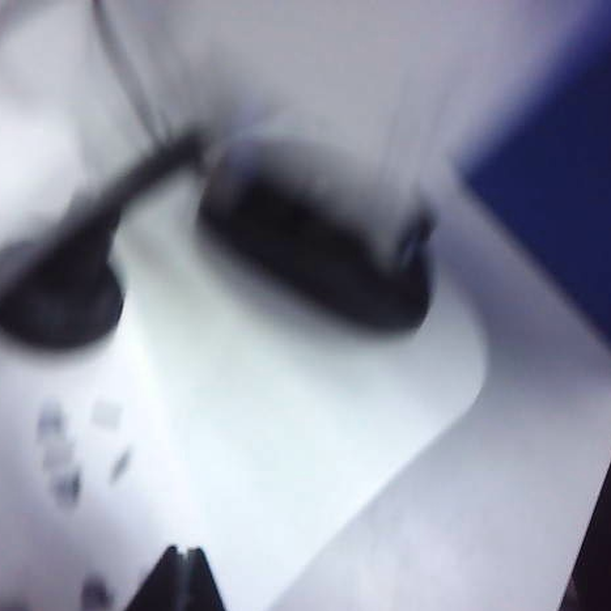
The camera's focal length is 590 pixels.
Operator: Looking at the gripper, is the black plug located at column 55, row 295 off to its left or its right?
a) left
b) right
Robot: a)
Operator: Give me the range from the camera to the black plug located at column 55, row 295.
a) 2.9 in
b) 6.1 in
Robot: b)
